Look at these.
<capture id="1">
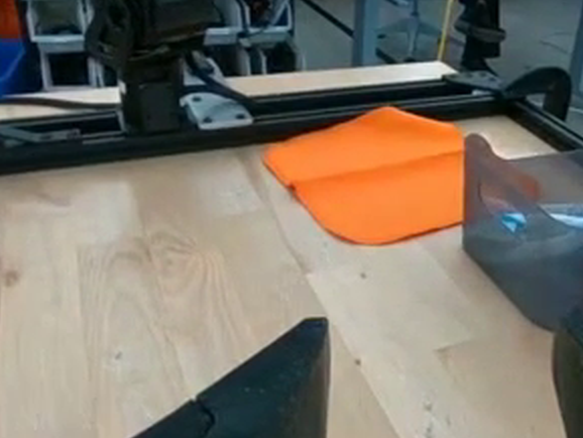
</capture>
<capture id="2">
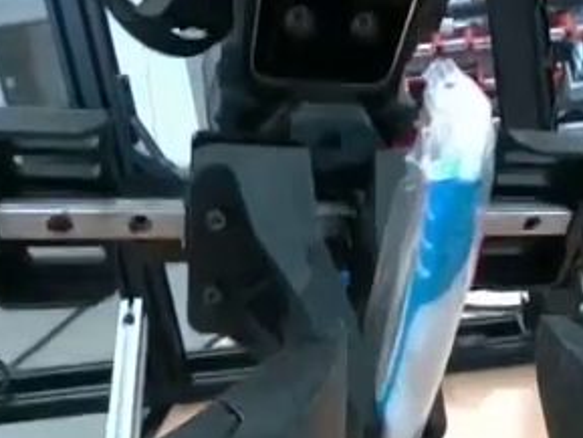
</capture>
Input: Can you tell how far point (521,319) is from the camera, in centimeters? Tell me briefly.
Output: Point (521,319) has a depth from the camera of 59.6cm.
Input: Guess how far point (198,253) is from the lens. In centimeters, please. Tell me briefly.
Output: From where the picture was taken, point (198,253) is about 17.9cm away.
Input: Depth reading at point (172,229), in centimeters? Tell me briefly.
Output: From the lens, point (172,229) is about 19.2cm away.
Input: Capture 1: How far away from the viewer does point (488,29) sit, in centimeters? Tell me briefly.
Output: The camera is separated from point (488,29) by 312.9cm.
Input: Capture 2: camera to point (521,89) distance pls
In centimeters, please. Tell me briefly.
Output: The camera is separated from point (521,89) by 50.1cm.
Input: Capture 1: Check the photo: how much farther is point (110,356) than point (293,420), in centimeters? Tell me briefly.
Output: Behind point (293,420), at a greater camera distance, sits point (110,356), by 31.0cm.
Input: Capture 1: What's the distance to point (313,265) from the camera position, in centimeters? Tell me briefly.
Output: From where the picture was taken, point (313,265) is about 46.1cm away.
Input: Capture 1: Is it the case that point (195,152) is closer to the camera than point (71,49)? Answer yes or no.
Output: yes
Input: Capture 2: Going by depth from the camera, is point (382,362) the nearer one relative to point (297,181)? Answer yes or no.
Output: yes
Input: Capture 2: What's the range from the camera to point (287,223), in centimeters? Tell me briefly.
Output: The depth of point (287,223) is 16.8cm.
